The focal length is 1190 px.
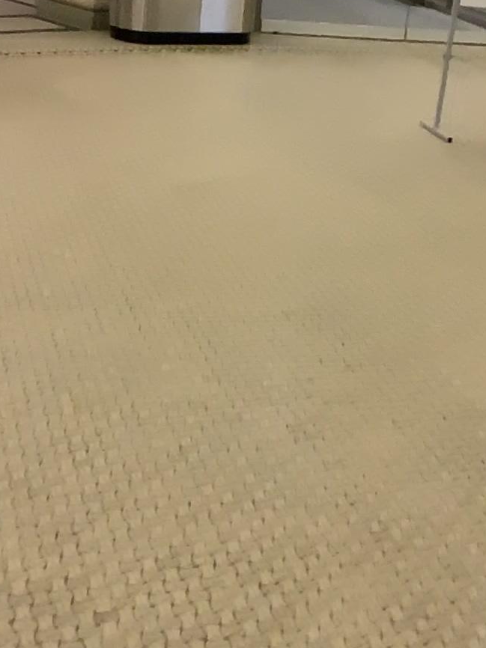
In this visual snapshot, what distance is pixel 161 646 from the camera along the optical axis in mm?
2337

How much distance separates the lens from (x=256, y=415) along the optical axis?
10.7ft

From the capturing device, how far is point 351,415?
332cm

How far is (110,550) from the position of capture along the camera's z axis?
262 centimetres

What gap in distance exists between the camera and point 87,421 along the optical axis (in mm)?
3142

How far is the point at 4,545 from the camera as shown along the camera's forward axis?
2589mm

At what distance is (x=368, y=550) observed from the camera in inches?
107
